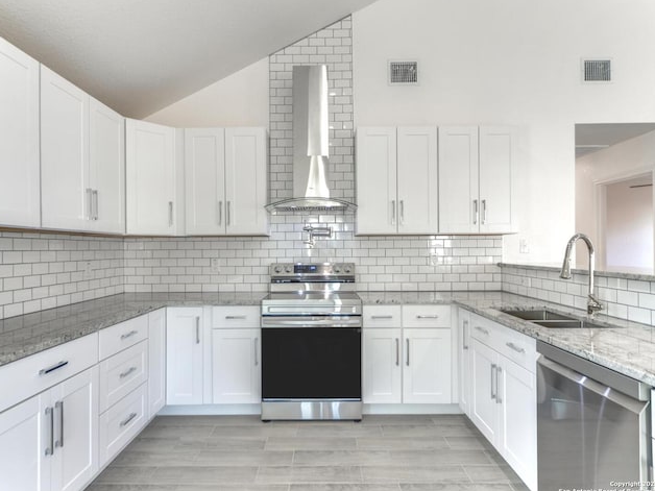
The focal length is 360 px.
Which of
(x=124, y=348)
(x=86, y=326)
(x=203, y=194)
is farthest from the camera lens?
(x=203, y=194)

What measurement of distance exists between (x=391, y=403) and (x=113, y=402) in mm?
1909

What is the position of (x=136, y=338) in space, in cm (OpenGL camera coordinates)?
(-123, -60, -235)

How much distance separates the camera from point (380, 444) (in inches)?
96.4

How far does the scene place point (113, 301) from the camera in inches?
110

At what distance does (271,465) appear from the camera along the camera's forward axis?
2.22m

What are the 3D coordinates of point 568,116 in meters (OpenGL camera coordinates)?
(2.22, 1.19, -3.37)

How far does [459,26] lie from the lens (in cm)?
340

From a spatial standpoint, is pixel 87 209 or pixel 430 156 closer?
pixel 87 209

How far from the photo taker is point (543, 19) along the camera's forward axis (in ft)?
11.0

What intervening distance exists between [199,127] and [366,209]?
1.66m

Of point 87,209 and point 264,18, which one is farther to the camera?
point 264,18

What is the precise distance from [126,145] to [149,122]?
1.86 feet

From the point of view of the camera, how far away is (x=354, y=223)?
10.9 ft

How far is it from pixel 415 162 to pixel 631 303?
1.75 meters

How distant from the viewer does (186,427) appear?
8.79 feet

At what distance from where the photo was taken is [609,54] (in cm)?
335

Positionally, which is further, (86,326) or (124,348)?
(124,348)

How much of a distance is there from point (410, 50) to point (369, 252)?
1928 mm

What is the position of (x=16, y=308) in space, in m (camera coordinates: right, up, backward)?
(-1.85, -0.37, -2.15)

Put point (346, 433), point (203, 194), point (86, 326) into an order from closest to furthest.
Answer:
1. point (86, 326)
2. point (346, 433)
3. point (203, 194)

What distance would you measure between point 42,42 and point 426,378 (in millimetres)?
3308

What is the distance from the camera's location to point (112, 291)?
10.4ft
